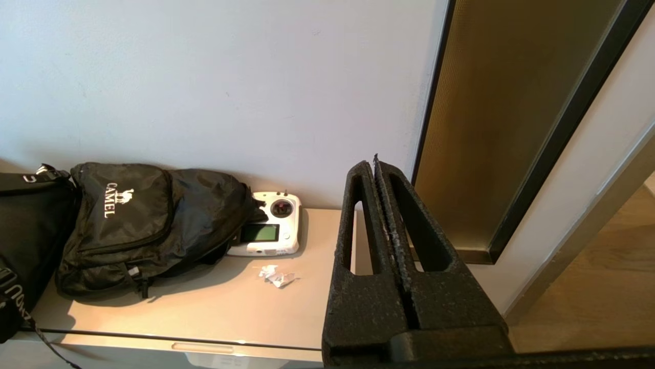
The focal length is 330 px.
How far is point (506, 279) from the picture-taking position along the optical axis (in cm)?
111.6

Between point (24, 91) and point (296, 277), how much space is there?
26.47 inches

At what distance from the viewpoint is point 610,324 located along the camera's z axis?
1.490 meters

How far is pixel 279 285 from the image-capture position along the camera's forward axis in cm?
68.9

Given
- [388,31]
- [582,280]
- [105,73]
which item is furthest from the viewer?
[582,280]

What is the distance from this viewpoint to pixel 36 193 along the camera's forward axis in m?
0.670

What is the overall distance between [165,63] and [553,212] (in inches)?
36.86

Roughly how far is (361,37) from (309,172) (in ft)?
1.091

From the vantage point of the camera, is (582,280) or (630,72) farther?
(582,280)

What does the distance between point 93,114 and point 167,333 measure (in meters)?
0.478

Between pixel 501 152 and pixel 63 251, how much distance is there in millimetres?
946

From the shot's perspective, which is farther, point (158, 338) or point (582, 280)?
point (582, 280)

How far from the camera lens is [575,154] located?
2.217 ft

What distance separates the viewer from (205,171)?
77.3 cm

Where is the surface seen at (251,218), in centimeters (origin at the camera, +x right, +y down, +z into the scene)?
(-18.5, 7.3, 76.3)

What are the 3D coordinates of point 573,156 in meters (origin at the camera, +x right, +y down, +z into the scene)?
(0.502, -0.065, 0.681)

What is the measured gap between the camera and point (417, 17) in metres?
0.509

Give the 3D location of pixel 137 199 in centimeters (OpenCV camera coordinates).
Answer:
(-41.6, 2.6, 70.3)

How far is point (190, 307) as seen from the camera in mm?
664

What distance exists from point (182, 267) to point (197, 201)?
0.462ft

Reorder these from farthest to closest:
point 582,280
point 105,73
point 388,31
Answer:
point 582,280, point 105,73, point 388,31

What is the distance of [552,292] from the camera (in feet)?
5.188
